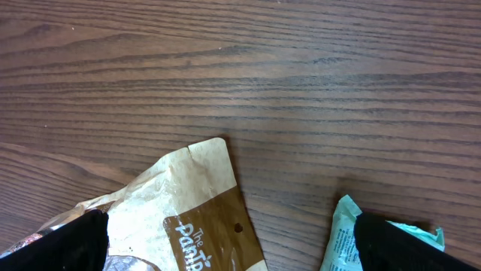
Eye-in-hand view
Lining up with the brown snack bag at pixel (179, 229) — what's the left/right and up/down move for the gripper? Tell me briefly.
About 4.4 cm to the left and 6.8 cm down.
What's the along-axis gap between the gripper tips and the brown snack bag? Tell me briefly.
Around 6.3 cm forward.
